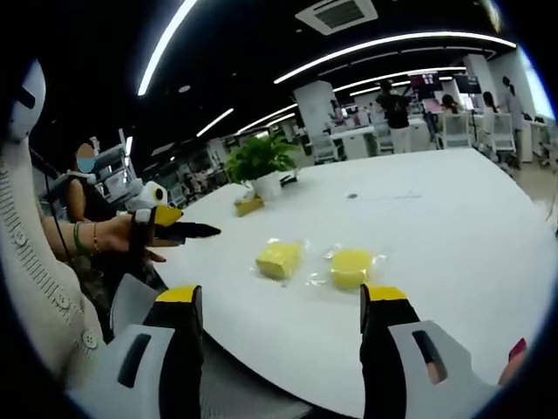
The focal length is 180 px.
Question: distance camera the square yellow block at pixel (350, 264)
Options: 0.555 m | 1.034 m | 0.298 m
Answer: 0.298 m

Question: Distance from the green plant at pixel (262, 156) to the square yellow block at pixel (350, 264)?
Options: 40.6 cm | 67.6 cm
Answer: 67.6 cm

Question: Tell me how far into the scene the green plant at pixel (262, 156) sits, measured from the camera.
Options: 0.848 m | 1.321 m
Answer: 0.848 m

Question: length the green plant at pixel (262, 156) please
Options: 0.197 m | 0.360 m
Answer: 0.360 m

